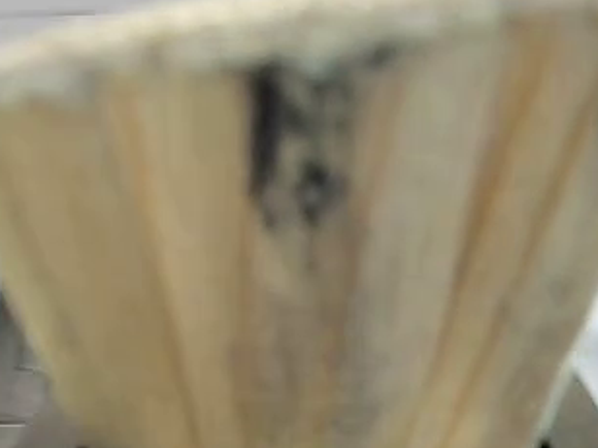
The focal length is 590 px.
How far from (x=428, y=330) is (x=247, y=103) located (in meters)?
0.026

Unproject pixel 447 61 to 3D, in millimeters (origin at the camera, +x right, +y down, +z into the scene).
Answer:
(11, -11, 45)

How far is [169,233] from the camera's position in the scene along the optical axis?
5.0 cm

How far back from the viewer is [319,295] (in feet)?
0.170

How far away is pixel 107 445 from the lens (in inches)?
2.25

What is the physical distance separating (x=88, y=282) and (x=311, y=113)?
0.025 metres

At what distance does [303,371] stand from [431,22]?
3.1cm

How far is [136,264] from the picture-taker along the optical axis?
5.1 cm

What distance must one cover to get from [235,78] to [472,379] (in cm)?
3.5

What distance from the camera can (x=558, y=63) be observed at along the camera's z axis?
0.151 ft

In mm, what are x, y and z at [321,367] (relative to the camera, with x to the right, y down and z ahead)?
(2, 14, 54)

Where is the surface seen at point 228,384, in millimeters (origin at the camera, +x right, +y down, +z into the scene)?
(-7, 15, 55)

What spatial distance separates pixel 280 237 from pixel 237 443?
22 millimetres

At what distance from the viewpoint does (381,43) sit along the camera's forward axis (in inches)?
1.75

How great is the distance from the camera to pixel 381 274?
0.051 meters

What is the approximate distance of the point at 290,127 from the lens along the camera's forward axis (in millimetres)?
47

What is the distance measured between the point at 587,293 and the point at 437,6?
28mm

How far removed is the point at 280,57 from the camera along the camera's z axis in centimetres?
4.4
